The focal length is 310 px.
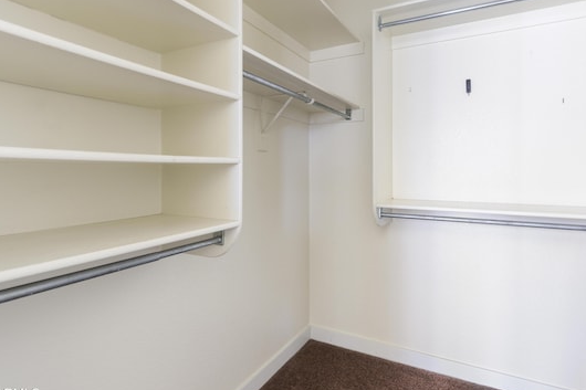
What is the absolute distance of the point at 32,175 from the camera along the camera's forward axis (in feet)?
3.10

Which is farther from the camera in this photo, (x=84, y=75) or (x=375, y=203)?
(x=375, y=203)

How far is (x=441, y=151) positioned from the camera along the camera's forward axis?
75.4 inches

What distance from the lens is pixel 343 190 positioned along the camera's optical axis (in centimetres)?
225

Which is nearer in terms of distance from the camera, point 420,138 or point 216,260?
point 216,260

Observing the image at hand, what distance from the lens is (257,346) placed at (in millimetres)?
1916

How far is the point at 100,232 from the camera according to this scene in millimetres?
980

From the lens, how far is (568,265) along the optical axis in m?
1.62

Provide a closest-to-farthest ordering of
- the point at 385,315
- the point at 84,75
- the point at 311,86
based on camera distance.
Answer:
the point at 84,75
the point at 311,86
the point at 385,315

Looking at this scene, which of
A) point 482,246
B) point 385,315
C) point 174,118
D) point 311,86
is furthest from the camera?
point 385,315

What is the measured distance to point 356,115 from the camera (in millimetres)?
2149

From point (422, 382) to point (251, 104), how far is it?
1941mm

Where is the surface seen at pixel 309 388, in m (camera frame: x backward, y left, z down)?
(-1.89, -0.10, 1.12)

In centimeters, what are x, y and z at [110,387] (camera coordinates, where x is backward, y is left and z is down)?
(-120, 64, 68)

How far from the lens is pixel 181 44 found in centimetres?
120

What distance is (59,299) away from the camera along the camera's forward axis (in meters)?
1.04

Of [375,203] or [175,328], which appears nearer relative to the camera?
[175,328]

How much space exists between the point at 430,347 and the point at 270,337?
103 centimetres

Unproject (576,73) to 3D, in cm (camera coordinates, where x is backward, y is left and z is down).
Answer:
(-153, -150, -64)

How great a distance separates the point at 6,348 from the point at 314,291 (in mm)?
1801

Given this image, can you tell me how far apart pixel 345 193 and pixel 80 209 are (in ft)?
5.22

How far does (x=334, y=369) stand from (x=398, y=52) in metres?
2.10

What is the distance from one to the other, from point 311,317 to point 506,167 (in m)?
1.71
